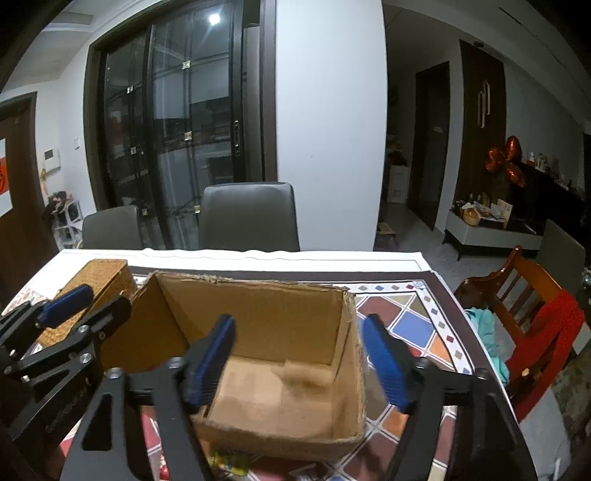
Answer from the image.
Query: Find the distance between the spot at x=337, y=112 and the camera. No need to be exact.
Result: 103 centimetres
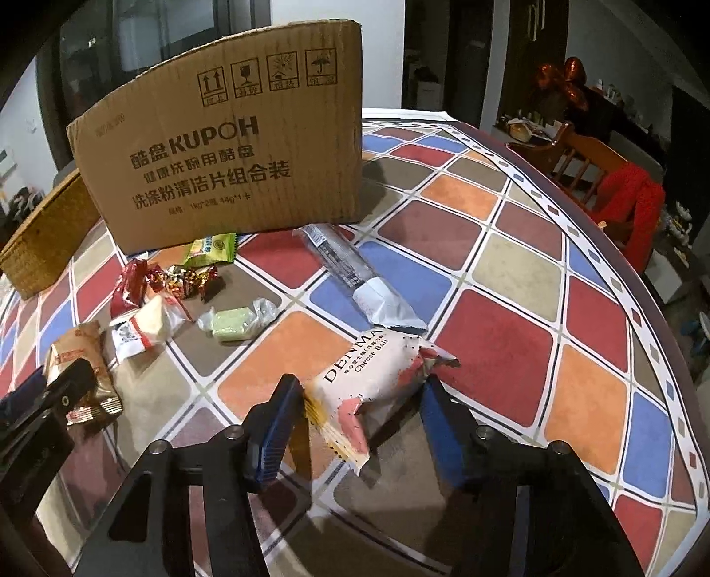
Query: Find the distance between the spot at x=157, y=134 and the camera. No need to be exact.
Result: 12 centimetres
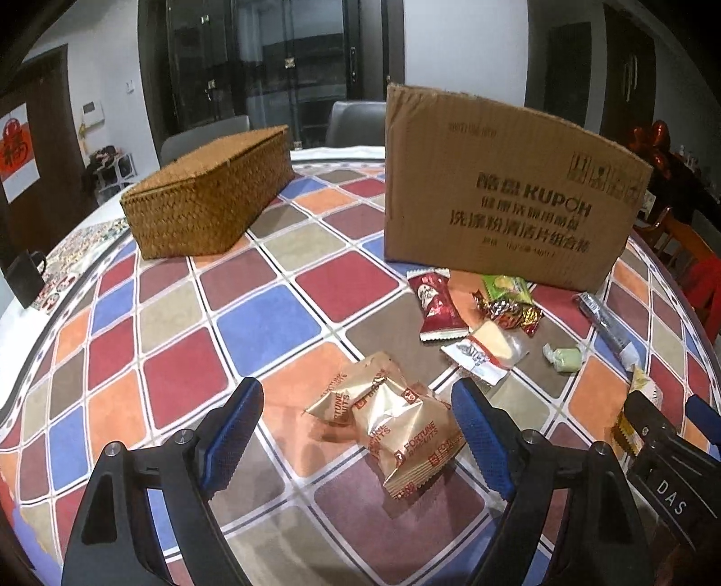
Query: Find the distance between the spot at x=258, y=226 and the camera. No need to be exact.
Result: 32 centimetres
